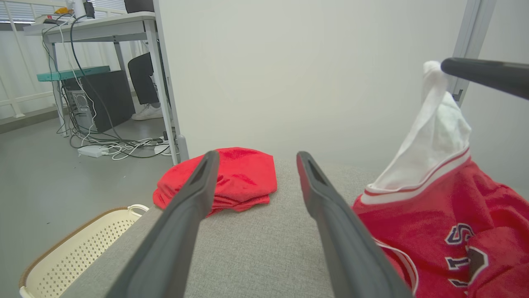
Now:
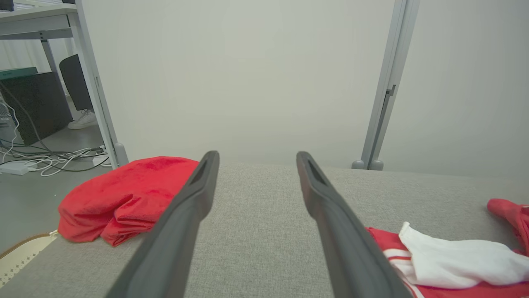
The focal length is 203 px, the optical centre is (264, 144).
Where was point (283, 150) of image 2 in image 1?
[334, 150]
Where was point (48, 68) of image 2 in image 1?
[118, 67]
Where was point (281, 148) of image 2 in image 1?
[332, 149]
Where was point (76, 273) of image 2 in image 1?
hidden
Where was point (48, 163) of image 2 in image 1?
[118, 149]
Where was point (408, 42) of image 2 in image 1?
[479, 44]
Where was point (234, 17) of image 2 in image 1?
[295, 21]
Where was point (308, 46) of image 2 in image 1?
[369, 48]
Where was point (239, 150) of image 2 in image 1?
[289, 148]
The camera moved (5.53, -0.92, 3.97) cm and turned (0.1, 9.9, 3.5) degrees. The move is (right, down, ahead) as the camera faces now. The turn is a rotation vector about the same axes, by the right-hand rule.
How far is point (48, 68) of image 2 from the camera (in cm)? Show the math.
Same point in image 1: (118, 67)
Lens distortion: too large to triangulate
Estimated depth ≈ 171.4 cm
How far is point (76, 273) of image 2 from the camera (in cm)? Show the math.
Same point in image 1: hidden, so can't triangulate
Estimated depth ≈ 22.4 cm
